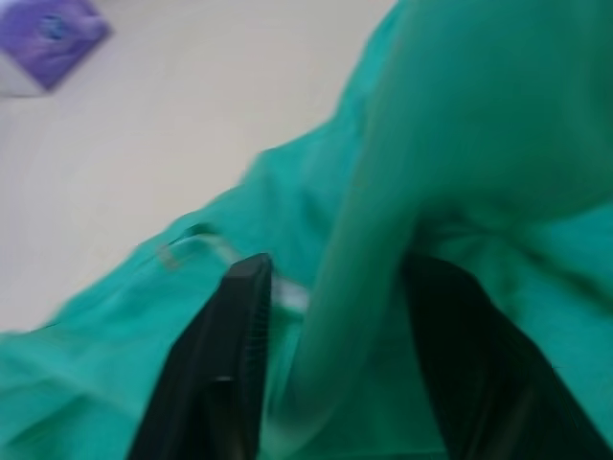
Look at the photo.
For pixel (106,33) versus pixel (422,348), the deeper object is pixel (106,33).
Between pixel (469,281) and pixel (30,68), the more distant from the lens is pixel (30,68).
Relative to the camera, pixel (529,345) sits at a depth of seven centimetres.
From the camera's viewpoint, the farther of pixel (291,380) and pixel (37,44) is pixel (37,44).
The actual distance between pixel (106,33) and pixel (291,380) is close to fifty-four centimetres.
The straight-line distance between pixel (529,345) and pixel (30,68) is fifty-three centimetres.
